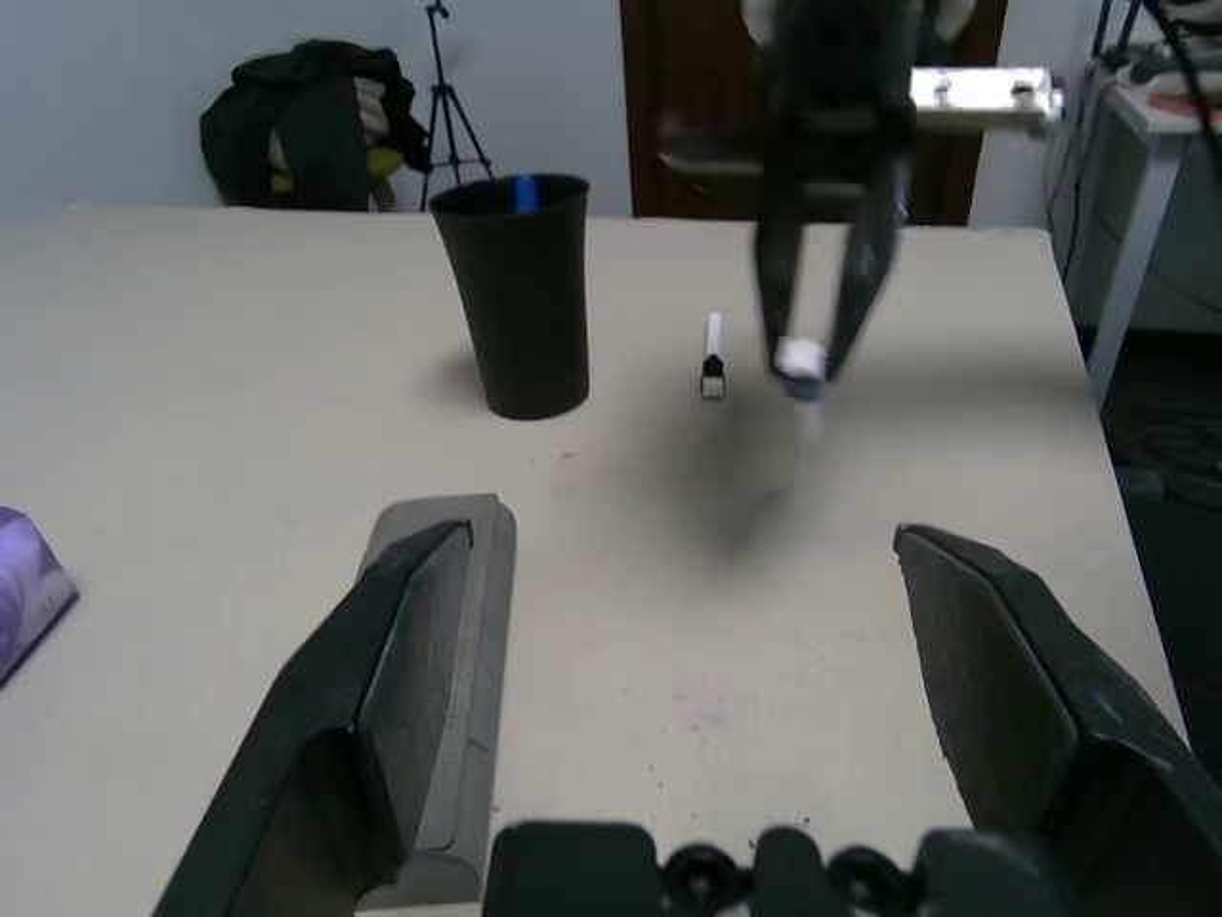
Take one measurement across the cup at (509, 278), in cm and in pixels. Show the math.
True size: about 13.2 cm
Opposite edges: (509, 176), (509, 417)
Size in the image = 417 - 176 = 241 px
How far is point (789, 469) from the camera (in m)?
0.358
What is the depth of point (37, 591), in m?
0.290
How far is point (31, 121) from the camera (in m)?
1.382
